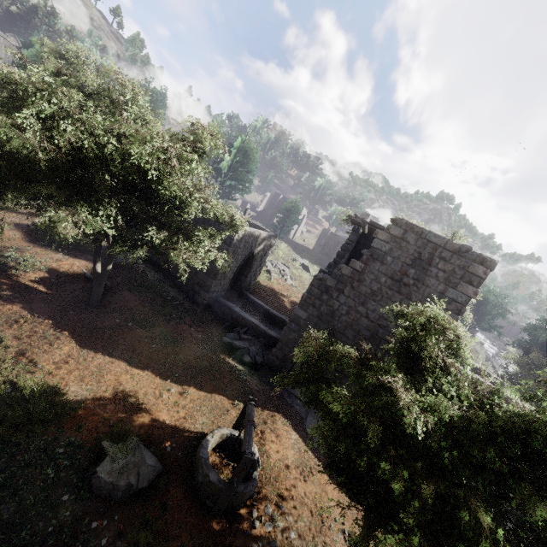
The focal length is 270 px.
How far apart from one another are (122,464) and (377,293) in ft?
35.0

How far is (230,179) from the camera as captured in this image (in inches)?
1201

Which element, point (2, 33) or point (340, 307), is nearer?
point (340, 307)

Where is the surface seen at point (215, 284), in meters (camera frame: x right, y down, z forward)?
(-3.28, 0.61, 15.55)

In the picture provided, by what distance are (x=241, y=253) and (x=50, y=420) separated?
11160 mm

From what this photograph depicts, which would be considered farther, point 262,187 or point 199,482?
point 262,187

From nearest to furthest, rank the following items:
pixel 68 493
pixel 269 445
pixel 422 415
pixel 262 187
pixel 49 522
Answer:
pixel 422 415 → pixel 49 522 → pixel 68 493 → pixel 269 445 → pixel 262 187

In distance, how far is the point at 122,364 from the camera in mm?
9484

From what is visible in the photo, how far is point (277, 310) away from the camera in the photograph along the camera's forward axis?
21359 mm

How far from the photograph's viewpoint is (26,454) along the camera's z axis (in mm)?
6438

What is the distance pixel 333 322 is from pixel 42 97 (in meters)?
12.5

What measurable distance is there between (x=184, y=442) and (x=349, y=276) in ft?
29.7

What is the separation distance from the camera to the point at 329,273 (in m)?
14.8

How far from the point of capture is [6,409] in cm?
689

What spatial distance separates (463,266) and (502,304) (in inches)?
1277

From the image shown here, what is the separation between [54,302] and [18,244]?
541 cm

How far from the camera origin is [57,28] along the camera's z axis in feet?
206

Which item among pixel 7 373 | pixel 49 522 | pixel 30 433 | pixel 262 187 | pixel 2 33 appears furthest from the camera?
pixel 262 187

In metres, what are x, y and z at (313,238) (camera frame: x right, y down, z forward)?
(9.04, -7.87, 62.19)

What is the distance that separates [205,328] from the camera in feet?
46.1

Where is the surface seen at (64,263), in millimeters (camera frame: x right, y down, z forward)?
(-9939, -467, 13008)

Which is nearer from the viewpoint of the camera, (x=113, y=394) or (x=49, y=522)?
(x=49, y=522)

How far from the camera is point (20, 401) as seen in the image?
21.7 feet
